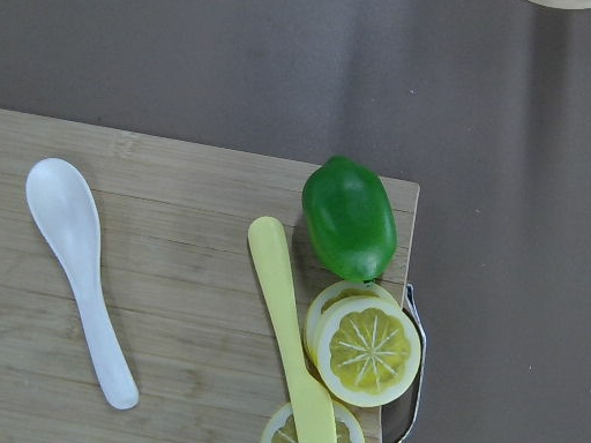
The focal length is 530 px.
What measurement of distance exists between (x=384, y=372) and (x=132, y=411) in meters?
0.146

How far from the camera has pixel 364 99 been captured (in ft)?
1.183

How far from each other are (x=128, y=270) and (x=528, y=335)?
0.249 m

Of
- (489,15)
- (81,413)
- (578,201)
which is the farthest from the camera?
(489,15)

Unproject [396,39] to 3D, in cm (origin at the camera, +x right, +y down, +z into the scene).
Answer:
(7.0, -12.6, 37.0)

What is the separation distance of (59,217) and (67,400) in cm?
10.7

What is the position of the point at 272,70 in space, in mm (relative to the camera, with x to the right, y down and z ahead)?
(-15, -102, 365)

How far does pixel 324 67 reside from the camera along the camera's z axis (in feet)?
1.200

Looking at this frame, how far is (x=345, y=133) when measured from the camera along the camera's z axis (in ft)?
1.166

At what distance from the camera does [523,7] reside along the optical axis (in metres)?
0.376

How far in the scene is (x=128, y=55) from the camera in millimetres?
367

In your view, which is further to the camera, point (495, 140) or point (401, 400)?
point (495, 140)

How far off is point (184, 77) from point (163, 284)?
141 millimetres

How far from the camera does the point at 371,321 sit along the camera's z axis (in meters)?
0.299

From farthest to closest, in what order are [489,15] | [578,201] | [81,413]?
[489,15] > [578,201] > [81,413]

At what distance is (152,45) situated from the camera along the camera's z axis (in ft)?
1.210

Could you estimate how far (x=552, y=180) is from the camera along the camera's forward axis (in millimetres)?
348

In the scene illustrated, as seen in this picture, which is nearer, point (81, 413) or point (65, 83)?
point (81, 413)

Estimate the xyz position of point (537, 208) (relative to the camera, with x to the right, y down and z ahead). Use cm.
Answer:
(15.8, -0.9, 34.4)

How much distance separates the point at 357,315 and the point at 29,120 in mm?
242

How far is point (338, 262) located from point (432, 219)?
8.8 centimetres

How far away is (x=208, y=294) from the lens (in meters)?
0.321

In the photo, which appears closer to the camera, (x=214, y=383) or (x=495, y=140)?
(x=214, y=383)
